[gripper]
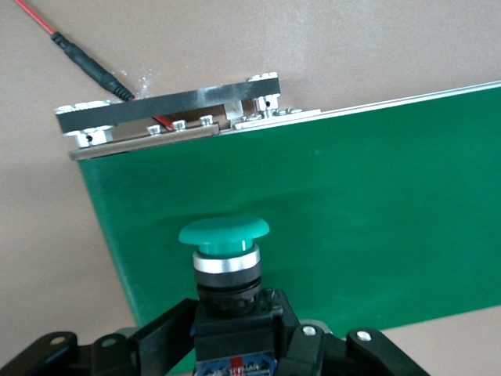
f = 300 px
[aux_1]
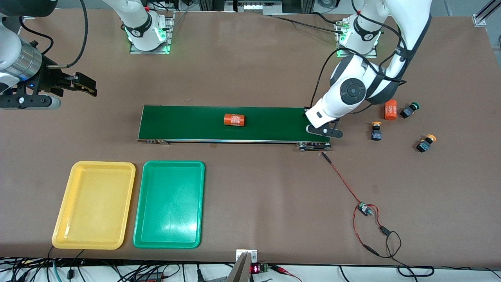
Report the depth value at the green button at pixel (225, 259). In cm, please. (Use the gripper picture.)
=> Around 12.2 cm.
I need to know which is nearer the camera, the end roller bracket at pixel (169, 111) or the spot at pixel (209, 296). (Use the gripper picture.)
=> The spot at pixel (209, 296).
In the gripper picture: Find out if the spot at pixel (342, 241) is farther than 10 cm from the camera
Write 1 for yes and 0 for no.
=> 1
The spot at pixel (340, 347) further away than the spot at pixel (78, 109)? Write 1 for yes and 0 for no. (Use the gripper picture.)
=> 0
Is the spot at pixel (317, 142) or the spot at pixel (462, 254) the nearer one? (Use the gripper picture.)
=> The spot at pixel (317, 142).
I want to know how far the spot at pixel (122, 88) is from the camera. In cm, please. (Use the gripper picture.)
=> Around 20.6 cm.
